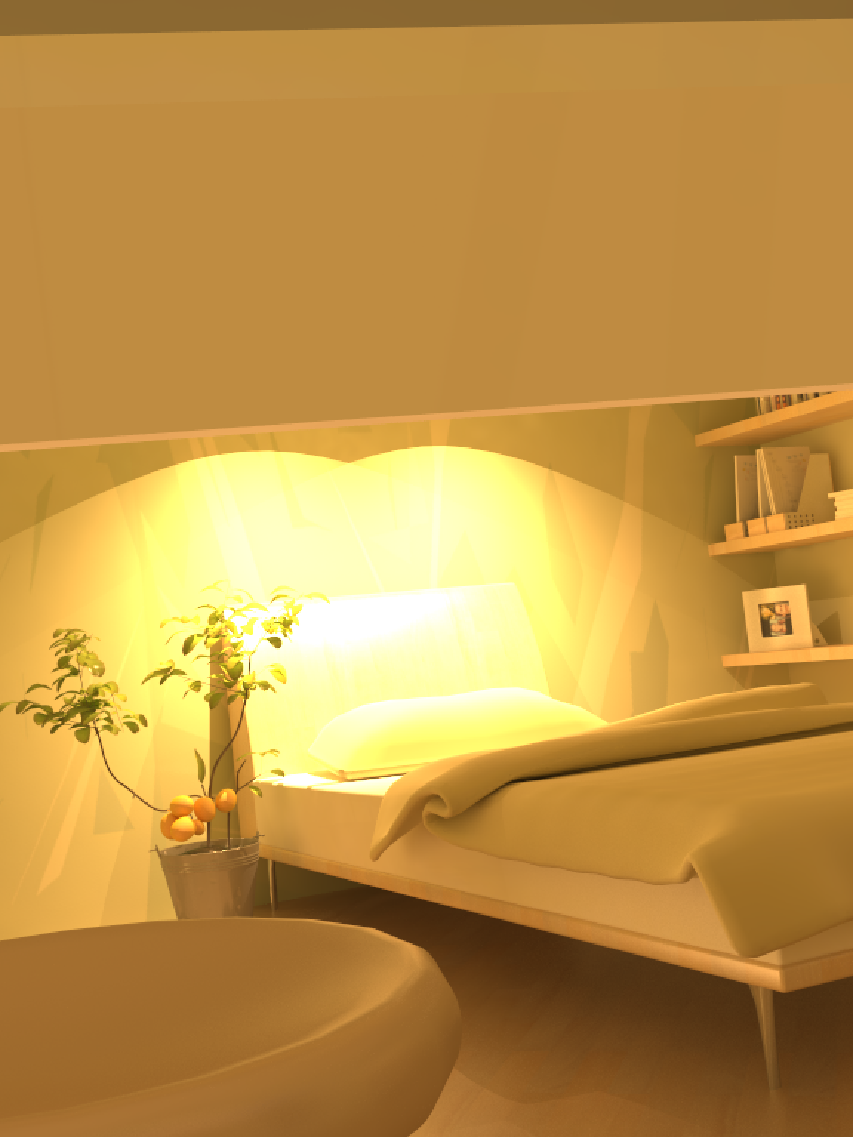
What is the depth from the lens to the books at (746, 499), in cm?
469.0
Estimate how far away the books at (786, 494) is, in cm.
452.9
